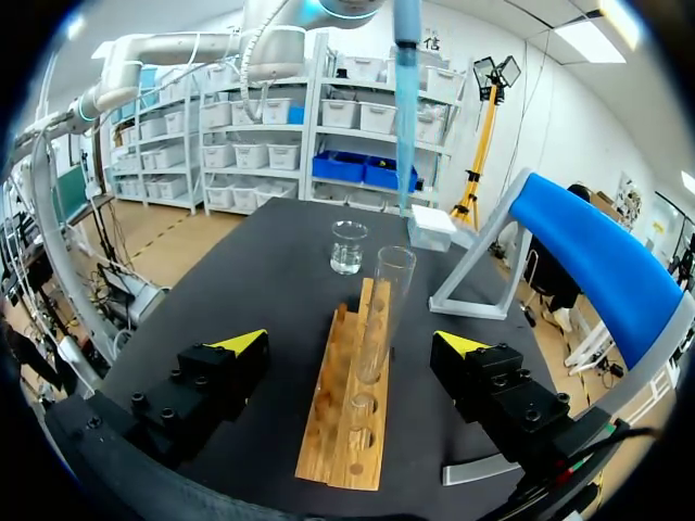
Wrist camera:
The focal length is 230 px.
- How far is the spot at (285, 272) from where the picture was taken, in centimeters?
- 41.3 centimeters
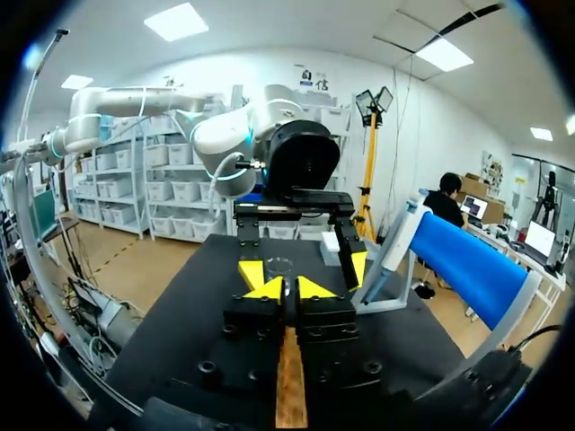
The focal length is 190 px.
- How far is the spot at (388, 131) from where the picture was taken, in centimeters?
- 216.6 centimeters
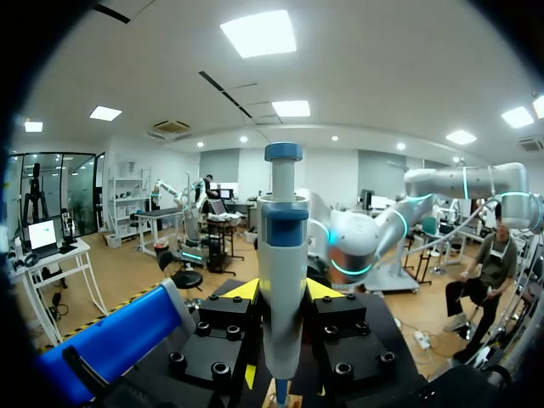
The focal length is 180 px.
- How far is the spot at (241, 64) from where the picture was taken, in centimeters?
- 149.5 centimeters
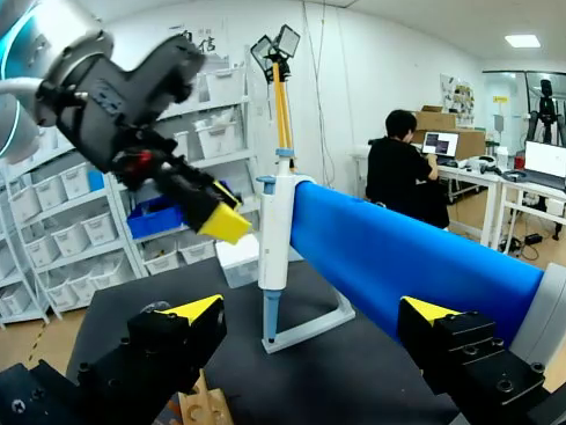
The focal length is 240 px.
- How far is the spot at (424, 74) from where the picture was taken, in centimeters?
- 279.0 centimeters
